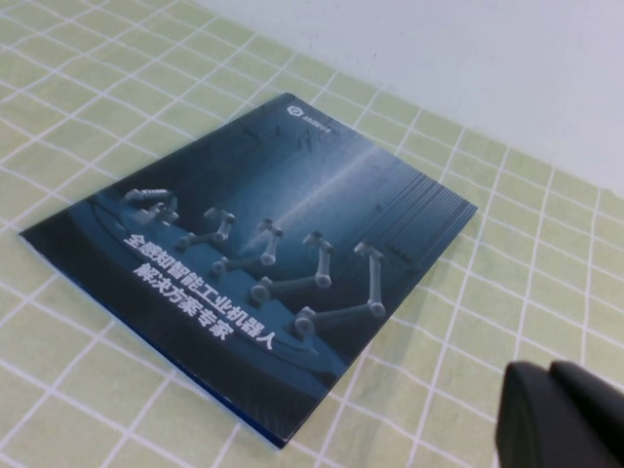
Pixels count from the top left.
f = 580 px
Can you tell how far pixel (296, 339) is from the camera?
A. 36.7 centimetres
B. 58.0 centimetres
A
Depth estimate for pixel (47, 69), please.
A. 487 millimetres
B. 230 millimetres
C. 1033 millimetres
A
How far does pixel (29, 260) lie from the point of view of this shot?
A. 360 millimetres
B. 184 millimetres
A
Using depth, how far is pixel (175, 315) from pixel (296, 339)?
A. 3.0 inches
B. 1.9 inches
A
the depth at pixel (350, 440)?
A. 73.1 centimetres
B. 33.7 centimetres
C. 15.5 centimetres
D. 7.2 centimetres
B
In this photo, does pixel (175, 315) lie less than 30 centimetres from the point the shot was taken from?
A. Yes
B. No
B
